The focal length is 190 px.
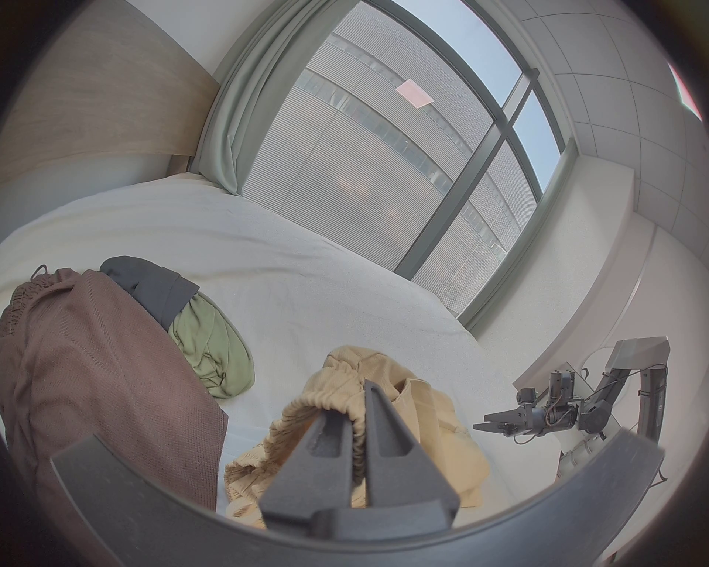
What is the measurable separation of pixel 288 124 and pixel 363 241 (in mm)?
886

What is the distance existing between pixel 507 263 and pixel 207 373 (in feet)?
7.430

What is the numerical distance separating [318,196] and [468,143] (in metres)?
1.253

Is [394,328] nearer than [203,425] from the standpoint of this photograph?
No

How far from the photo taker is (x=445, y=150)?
3.771ft

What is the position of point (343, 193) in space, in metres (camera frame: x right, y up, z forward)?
(-0.064, 0.576, 1.139)

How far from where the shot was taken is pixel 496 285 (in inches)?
65.54

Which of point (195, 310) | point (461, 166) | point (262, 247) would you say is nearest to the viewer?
point (195, 310)

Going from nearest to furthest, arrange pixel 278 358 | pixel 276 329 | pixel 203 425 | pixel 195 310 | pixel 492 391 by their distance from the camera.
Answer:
1. pixel 203 425
2. pixel 195 310
3. pixel 278 358
4. pixel 276 329
5. pixel 492 391

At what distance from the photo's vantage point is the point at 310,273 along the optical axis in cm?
59.3

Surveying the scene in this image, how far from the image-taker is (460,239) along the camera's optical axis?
1465 millimetres

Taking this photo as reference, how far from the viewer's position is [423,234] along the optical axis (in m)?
1.445

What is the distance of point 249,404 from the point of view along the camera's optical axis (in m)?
0.193

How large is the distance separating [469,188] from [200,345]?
1.673 m

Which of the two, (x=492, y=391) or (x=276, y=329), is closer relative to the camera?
(x=276, y=329)

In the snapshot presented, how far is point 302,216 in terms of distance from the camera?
1134 millimetres

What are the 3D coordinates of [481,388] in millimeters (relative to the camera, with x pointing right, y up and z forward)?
(467, -382, 564)

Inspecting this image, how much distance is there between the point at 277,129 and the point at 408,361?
1.245 metres

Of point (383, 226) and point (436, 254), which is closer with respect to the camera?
point (383, 226)

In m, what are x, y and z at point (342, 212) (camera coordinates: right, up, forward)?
(-0.076, 0.468, 1.203)

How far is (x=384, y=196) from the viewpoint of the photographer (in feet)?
4.024

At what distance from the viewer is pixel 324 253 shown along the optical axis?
85.8 centimetres

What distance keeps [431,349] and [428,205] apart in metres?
1.150
